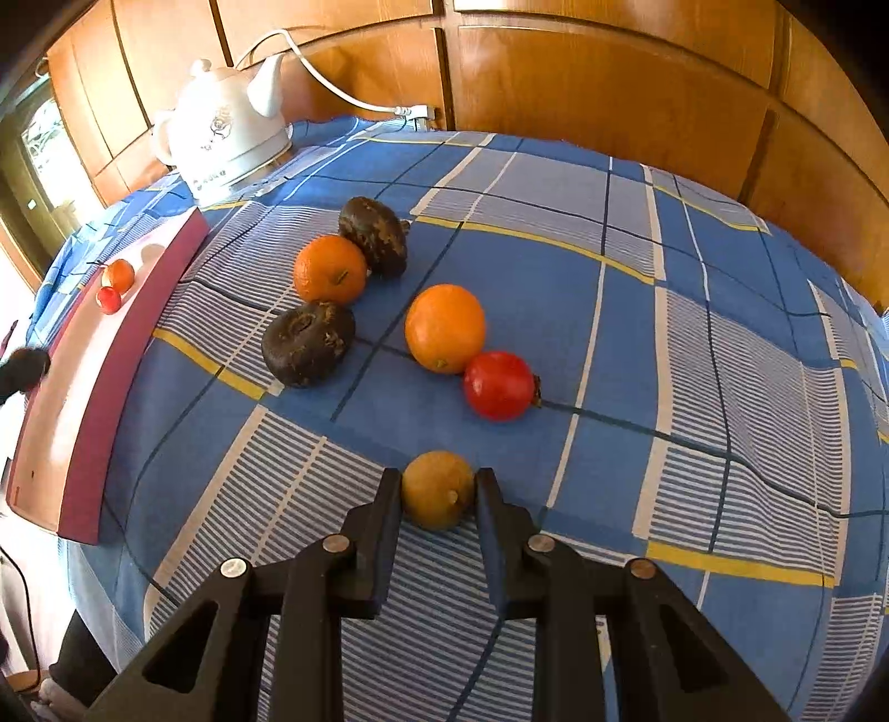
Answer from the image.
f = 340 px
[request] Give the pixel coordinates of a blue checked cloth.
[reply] (695, 361)
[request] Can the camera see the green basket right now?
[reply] no
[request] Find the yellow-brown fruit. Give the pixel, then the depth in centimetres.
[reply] (438, 489), 11 cm
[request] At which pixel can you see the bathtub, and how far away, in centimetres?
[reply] not in the image
